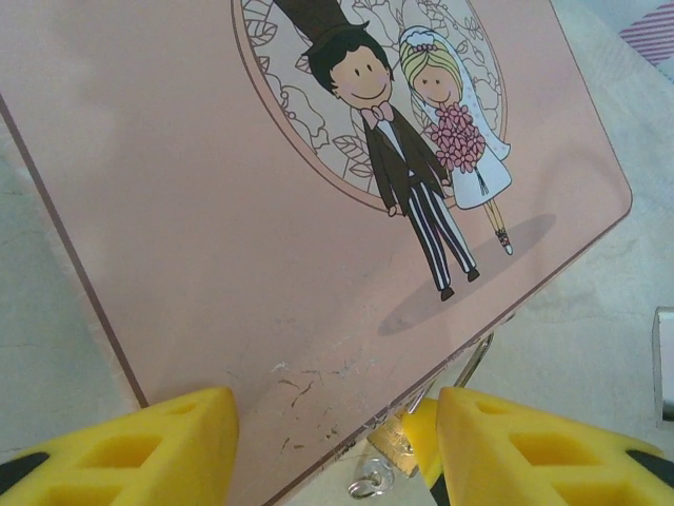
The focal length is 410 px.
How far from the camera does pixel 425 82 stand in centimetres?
14.0

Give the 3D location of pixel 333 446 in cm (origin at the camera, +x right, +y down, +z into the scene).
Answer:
(0.1, 4.9, 10.5)

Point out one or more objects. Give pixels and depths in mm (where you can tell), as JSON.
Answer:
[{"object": "small brass padlock", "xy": [393, 441], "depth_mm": 190}, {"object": "small silvery ring", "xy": [369, 486]}]

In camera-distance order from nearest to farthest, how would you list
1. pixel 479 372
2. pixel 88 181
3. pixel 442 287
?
1. pixel 88 181
2. pixel 442 287
3. pixel 479 372

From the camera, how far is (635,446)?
0.065m

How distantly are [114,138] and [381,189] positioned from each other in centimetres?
7.1

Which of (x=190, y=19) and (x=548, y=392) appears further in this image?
(x=548, y=392)

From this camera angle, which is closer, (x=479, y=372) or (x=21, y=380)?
(x=21, y=380)

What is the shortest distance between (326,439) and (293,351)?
24 millimetres

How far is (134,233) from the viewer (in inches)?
3.53

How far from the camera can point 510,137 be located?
0.520 ft

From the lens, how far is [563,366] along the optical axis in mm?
294

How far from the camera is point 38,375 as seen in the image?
0.146m

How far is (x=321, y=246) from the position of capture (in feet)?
0.364

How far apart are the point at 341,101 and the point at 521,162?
8.2 cm

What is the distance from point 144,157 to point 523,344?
0.872 feet

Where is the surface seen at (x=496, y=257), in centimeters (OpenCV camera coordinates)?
(5.8, 0.1, 14.5)

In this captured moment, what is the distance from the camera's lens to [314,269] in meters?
0.109
